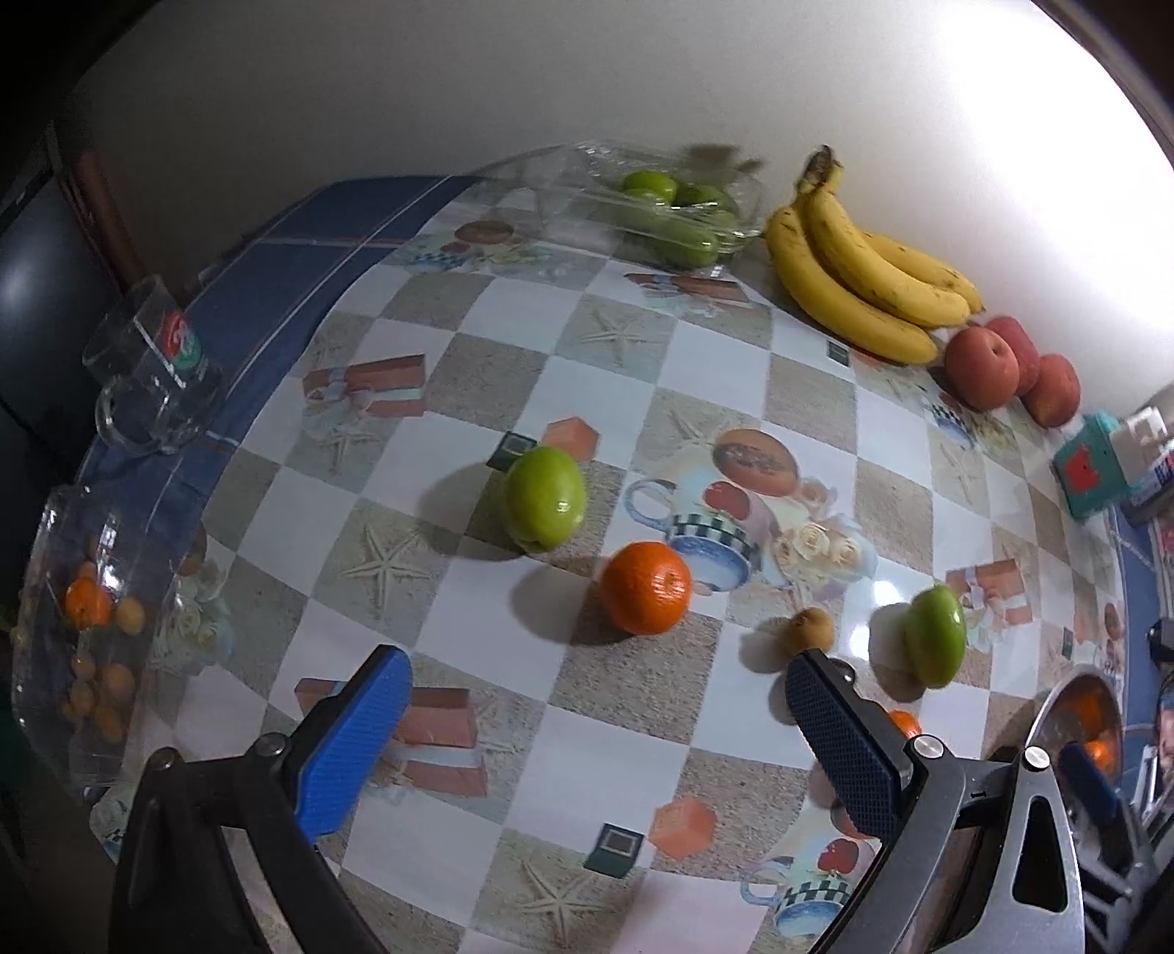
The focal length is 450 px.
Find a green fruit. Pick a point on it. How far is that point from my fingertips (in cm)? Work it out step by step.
Where the fingertips would meet: at (593, 633), depth: about 13.1 cm
Green fruit: at (547, 497), depth: about 19.0 cm
Forward = object depth - fingertip depth = 19.0 - 13.1 = 5.9 cm
Right of the fingertips: about -1.9 cm
Down from the fingertips: about -4.3 cm
Total distance = sqrt(forward^2 + right^2 + down^2) = sqrt(5.9^2 + (-1.9)^2 + (-4.3)^2) = 7.5 cm
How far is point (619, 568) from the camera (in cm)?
18.2
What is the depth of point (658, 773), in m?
0.176
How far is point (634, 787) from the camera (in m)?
0.173
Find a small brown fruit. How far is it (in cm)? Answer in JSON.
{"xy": [811, 630], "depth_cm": 18.3}
